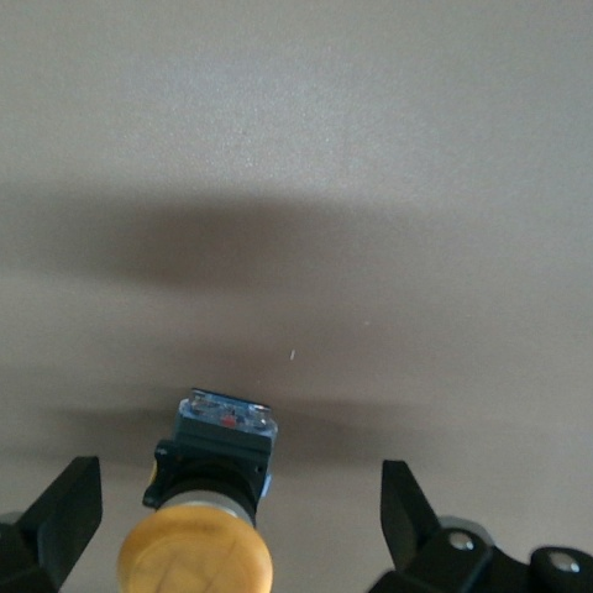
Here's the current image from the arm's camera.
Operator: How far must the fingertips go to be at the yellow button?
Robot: 5.2 cm.
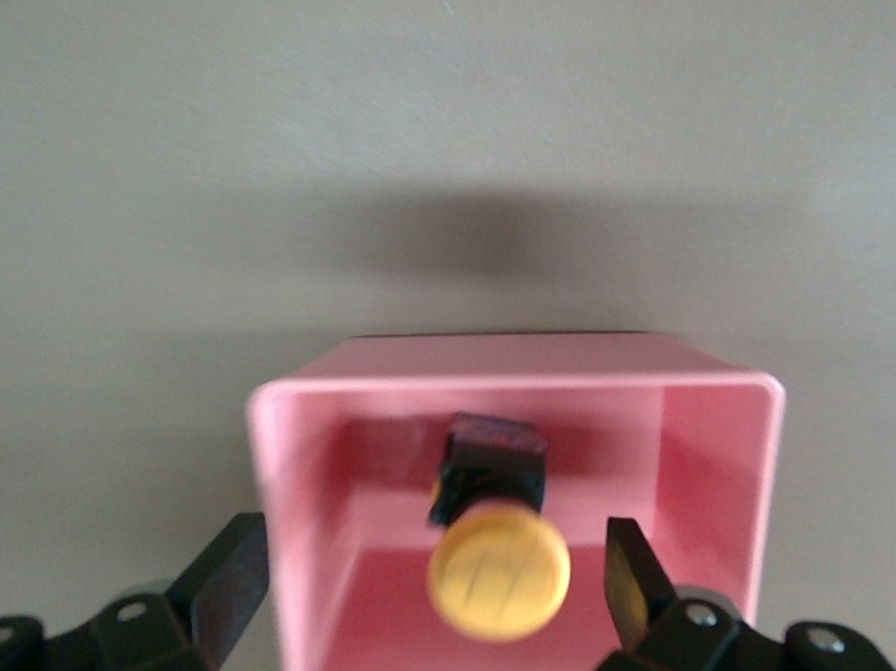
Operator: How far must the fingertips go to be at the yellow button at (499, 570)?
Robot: 1.9 cm.
